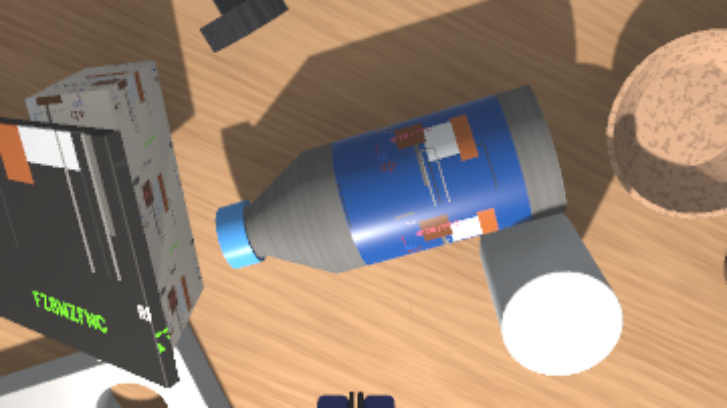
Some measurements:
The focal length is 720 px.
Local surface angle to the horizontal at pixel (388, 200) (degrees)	14
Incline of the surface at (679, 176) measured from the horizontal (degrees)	42
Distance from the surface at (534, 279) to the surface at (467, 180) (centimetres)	4.8
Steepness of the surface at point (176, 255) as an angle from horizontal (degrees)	90
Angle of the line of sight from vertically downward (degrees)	22
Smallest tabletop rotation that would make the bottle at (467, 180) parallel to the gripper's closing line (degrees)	18
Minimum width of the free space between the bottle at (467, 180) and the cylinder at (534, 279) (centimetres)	0.5
